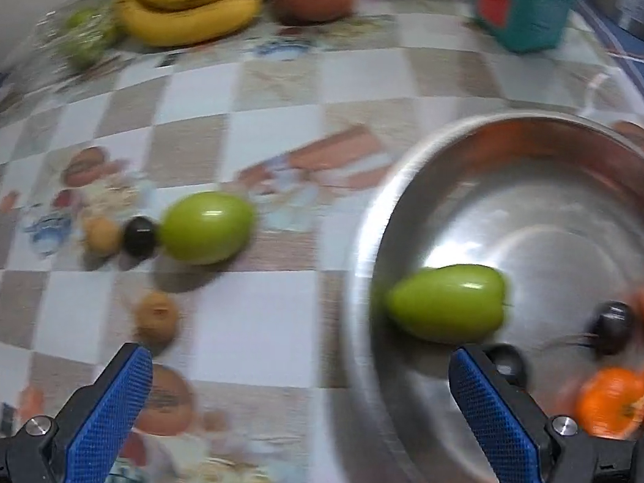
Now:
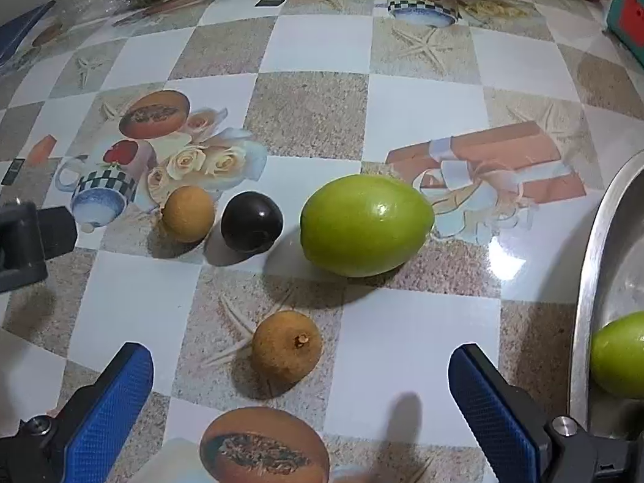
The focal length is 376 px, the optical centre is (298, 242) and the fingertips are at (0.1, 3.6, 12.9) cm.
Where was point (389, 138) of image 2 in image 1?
[240, 162]
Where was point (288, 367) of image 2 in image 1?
[151, 328]
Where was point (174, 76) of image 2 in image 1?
[97, 135]
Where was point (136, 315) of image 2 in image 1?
[73, 313]
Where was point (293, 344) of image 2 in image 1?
[154, 311]
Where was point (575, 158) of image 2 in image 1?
[399, 147]
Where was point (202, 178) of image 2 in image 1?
[114, 211]
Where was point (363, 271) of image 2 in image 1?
[205, 259]
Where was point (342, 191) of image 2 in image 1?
[181, 205]
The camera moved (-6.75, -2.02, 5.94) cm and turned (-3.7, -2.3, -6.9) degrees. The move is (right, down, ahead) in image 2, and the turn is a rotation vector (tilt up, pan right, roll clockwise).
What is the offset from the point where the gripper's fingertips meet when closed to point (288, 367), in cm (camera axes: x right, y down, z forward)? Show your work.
In image 1: (151, 328)
Lens distortion: too large to triangulate
Depth by eye ≈ 12.5 cm
Right of the camera = (x − centre x) × depth / focal length = (288 − 298) × 12.5 / 376 = -0.3 cm
Down from the camera = (y − centre y) × depth / focal length = (367 − 242) × 12.5 / 376 = 4.2 cm
From the fingertips = (right, down, depth) − fingertips = (-0.3, 4.2, 12.5) − (0.1, 3.6, 12.9) = (-0.4, 0.6, -0.4) cm
Is that point where the fingertips would close? yes
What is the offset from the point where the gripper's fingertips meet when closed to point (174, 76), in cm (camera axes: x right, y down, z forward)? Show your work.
In image 1: (97, 135)
Lens distortion: too large to triangulate
Depth by eye ≈ 22.8 cm
Right of the camera ≈ -8.4 cm
Down from the camera ≈ -11.3 cm
From the fingertips = (right, down, depth) − fingertips = (-8.4, -11.3, 22.8) − (0.1, 3.6, 12.9) = (-8.5, -14.9, 9.9) cm
Is that point where the fingertips would close? no
